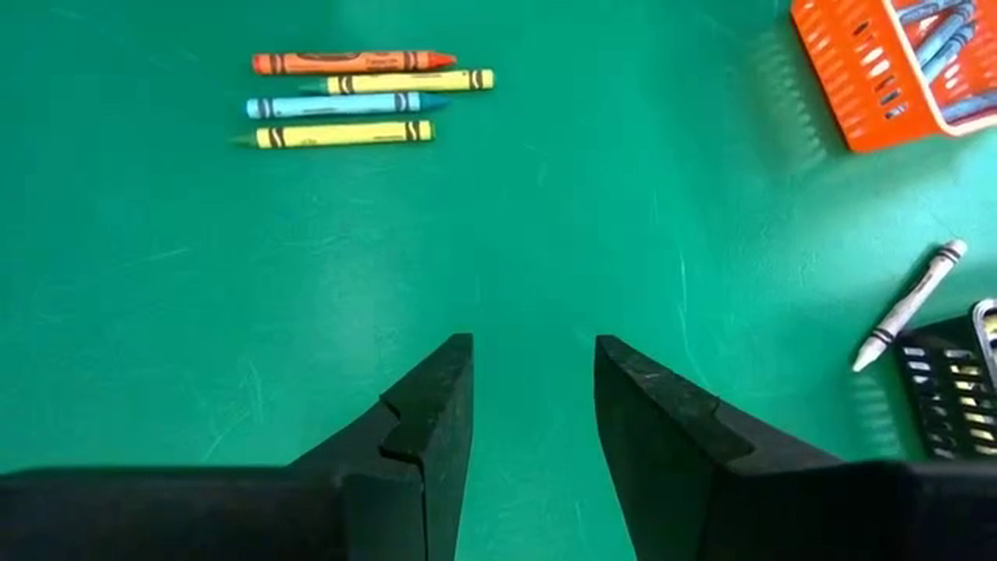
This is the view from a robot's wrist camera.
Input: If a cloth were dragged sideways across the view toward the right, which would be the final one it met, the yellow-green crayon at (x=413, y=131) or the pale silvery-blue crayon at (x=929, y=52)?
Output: the pale silvery-blue crayon
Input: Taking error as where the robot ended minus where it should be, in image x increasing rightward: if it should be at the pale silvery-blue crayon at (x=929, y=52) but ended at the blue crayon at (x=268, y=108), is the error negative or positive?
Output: negative
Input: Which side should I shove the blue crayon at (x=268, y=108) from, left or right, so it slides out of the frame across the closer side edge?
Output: right
